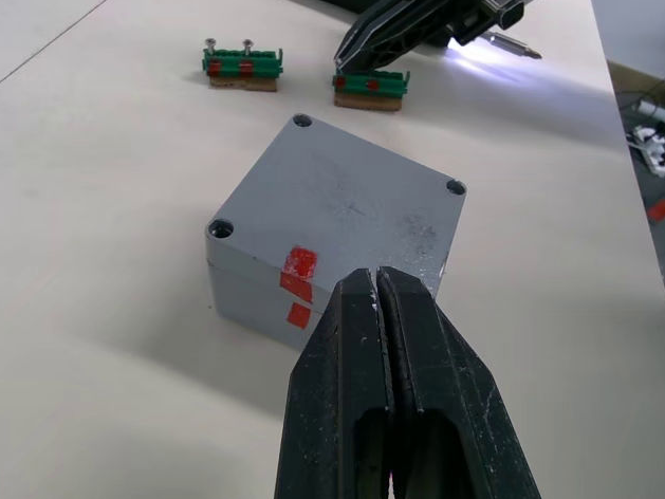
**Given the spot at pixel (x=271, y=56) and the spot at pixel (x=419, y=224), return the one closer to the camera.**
the spot at pixel (x=419, y=224)

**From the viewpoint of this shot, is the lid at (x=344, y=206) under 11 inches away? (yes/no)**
yes

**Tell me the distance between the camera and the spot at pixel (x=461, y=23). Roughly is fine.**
about 10 inches

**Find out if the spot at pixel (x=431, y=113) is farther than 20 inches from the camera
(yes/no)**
no

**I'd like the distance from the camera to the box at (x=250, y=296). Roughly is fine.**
about 6 inches

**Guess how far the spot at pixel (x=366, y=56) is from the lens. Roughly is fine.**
about 10 inches

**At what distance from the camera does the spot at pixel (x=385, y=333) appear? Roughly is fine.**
about 3 inches

